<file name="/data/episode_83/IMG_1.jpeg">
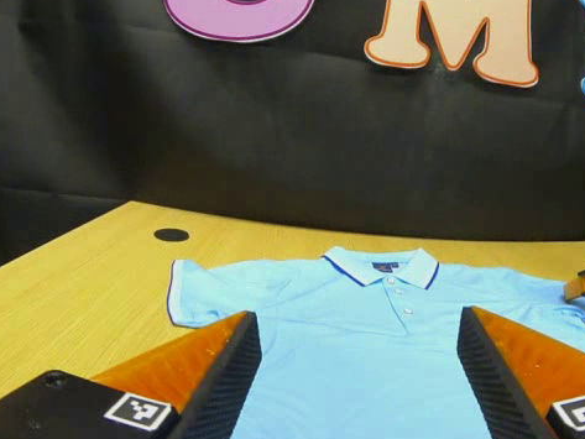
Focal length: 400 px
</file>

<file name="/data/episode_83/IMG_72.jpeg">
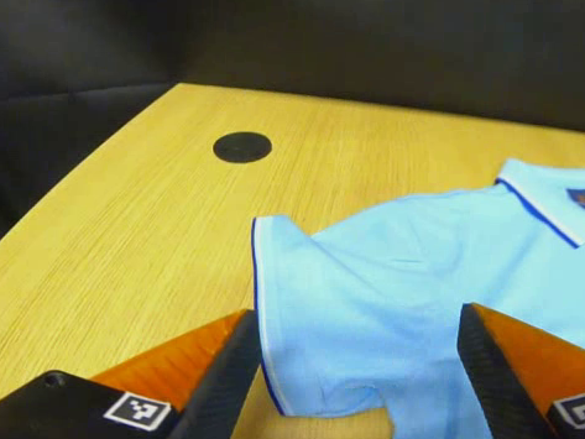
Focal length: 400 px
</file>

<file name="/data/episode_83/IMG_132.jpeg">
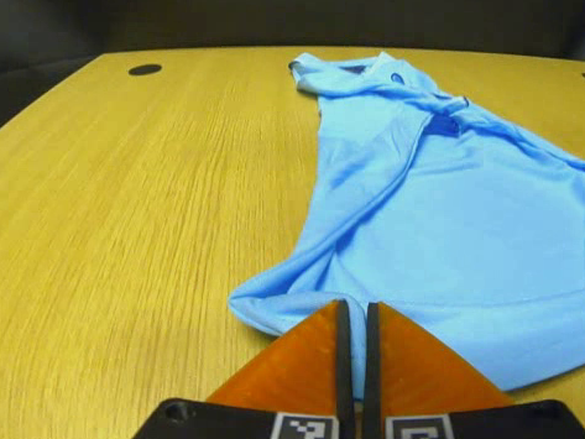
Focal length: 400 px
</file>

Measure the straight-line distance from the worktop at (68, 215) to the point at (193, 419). Around 25.7 centimeters, point to point.
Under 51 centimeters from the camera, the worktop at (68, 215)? Yes.
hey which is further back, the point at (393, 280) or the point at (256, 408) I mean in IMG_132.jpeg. The point at (393, 280) is further away.
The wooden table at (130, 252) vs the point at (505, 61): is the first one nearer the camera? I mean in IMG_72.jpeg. Yes.
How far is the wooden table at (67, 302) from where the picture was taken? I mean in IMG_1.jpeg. The depth is 36.2 centimeters.
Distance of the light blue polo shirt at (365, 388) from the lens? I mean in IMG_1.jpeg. Looks like 29.6 centimeters.
